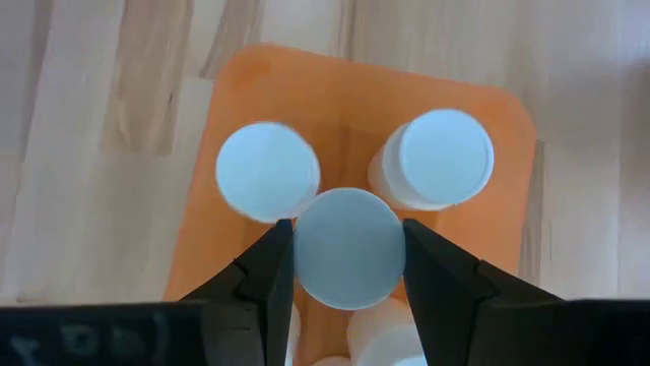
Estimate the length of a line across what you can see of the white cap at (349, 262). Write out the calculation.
Real span ≈ 3.6 cm
Edge pixels: (349, 188), (349, 309)
Span in pixels = 309 - 188 = 121 px
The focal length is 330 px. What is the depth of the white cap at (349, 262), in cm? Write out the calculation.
Distance from the camera = focal length * real span / span in pixels = 330 * 3.6 / 121 = 9.8 cm
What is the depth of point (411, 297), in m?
0.091
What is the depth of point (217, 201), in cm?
19.2
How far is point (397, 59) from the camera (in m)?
0.199
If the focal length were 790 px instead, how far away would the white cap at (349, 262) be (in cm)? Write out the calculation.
Distance from the camera = focal length * real span / span in pixels = 790 * 3.6 / 121 = 23.5 cm
